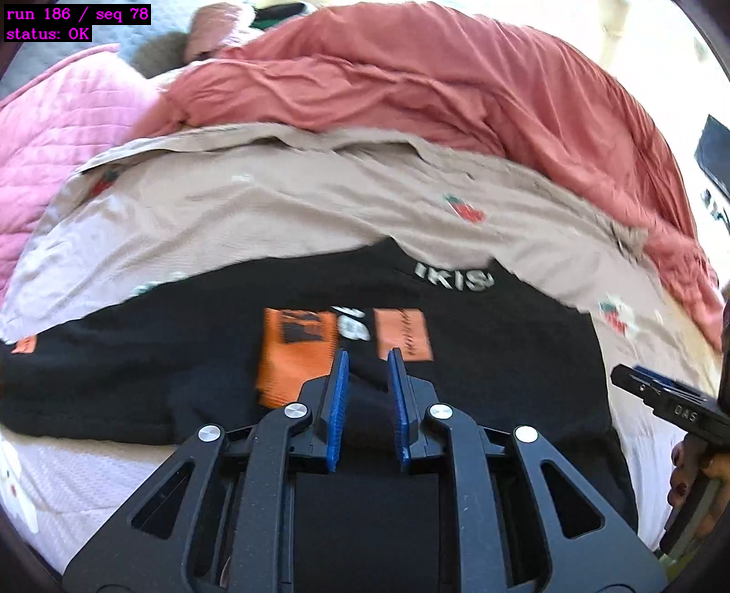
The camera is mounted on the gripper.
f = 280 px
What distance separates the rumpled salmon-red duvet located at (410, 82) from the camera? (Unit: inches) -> 16.0 in
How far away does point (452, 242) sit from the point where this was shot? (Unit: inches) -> 12.6 in
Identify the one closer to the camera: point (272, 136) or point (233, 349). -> point (233, 349)
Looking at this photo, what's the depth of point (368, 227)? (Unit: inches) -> 11.8 in
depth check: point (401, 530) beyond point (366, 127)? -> nope
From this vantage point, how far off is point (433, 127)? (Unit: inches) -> 18.8 in
